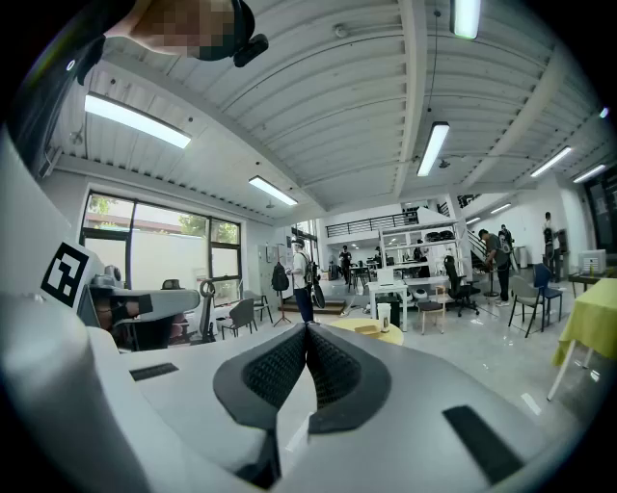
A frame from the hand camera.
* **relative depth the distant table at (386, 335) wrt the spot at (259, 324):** -7.3 ft
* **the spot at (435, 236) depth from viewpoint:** 8.7 ft
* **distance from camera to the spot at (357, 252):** 22.5 ft
